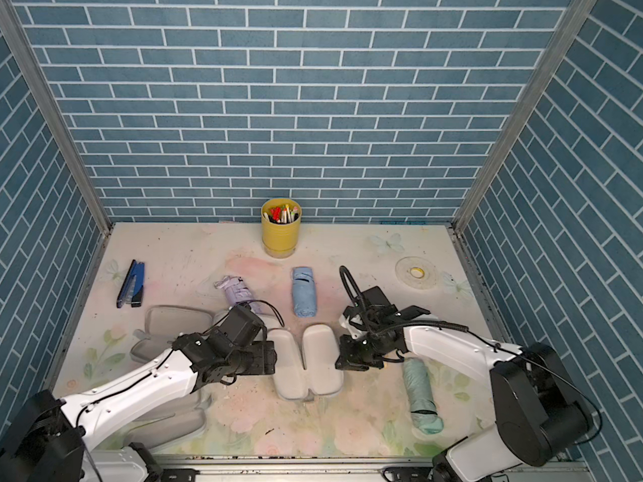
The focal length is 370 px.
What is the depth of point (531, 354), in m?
0.484
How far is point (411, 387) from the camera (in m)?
0.862
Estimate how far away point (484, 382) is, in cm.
50.7
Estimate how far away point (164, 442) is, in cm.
76.5
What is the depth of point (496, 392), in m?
0.471
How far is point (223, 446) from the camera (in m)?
0.809
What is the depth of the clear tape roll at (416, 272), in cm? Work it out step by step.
Endpoints: (396, 272), (436, 272)
Real size: about 11.9 cm
Size in pixels = 436 - 396 = 40 px
Distance = focal length * real size / size in pixels = 370 * 11.9 / 40 = 110.1 cm
